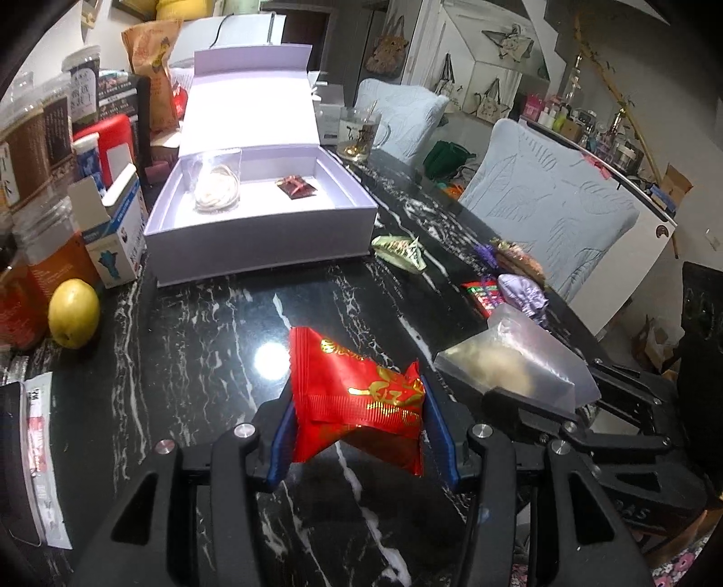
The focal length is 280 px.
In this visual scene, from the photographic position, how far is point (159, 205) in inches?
8.47

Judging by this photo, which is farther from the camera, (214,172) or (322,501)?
(214,172)

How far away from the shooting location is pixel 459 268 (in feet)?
1.026

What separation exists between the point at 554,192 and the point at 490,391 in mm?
634

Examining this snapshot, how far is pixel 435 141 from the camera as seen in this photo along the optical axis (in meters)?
1.959

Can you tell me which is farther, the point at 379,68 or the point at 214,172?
the point at 379,68

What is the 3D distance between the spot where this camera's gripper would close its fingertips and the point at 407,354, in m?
0.093

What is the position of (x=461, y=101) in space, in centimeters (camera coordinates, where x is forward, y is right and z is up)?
(175.6, 85.4, 172.1)

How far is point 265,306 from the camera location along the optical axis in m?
0.222

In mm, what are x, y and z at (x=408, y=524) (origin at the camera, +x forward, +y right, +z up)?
(126, 29, -131)

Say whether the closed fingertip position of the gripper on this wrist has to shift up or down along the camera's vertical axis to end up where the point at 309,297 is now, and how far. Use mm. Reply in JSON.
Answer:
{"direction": "up", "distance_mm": 41}

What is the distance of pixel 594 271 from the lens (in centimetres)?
115.3

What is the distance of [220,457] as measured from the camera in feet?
0.202

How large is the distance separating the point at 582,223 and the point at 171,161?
83.0cm

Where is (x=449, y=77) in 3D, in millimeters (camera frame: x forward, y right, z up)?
(1541, 702, 1783)

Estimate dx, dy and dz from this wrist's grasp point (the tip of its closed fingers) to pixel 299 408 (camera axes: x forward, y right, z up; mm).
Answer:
(-39, -21, -2)

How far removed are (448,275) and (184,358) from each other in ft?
0.892

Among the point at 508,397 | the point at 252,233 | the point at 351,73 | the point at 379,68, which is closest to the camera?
the point at 508,397

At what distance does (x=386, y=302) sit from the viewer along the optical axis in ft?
0.825

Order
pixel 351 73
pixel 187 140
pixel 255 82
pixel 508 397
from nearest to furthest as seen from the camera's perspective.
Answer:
pixel 508 397
pixel 187 140
pixel 255 82
pixel 351 73

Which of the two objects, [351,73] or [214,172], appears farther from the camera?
[351,73]

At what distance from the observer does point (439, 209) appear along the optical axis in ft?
1.390

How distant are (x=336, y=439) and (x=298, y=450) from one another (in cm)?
1.5

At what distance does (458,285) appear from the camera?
289mm

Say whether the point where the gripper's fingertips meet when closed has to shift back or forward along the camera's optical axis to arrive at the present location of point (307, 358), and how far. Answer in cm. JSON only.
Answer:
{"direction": "back", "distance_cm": 3.0}

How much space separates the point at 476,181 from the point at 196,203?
66.5 centimetres

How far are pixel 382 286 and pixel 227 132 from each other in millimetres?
336
